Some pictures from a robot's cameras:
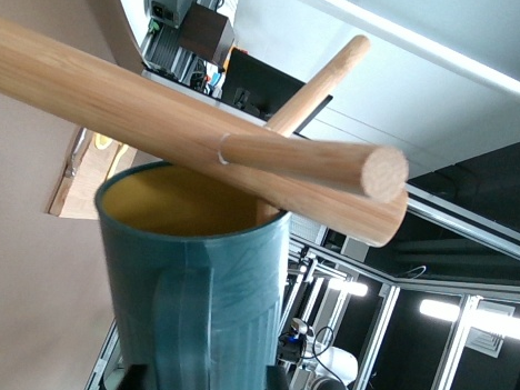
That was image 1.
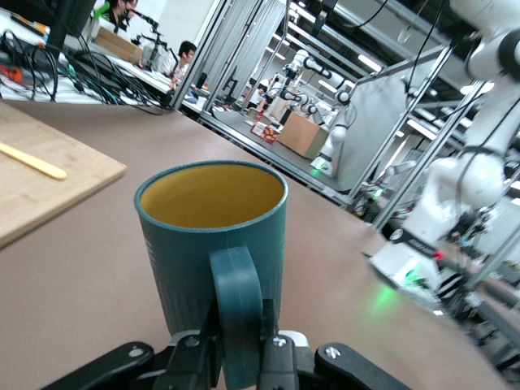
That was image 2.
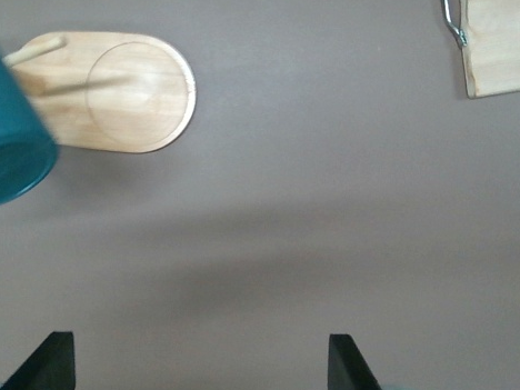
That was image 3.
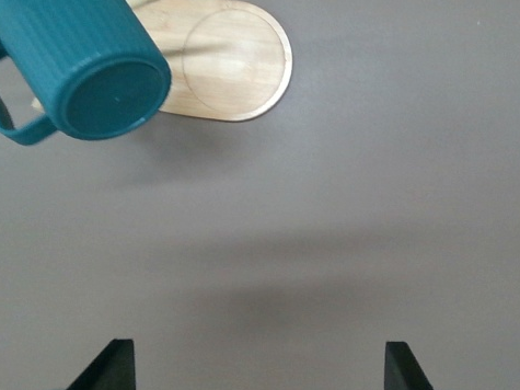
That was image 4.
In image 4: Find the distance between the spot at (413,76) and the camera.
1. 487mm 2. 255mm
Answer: 1.
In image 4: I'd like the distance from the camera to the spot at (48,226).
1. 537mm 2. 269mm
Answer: 1.
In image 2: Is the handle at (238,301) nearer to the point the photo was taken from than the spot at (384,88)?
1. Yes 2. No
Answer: 1.
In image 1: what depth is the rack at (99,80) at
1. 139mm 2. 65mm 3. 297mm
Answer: 1.
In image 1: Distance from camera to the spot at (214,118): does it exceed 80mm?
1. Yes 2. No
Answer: 1.
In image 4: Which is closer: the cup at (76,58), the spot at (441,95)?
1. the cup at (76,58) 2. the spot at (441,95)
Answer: 1.
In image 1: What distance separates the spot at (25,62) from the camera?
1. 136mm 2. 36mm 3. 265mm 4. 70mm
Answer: 1.
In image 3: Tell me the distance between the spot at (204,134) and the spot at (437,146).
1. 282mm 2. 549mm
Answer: 1.
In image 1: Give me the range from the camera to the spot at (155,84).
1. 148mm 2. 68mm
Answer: 1.
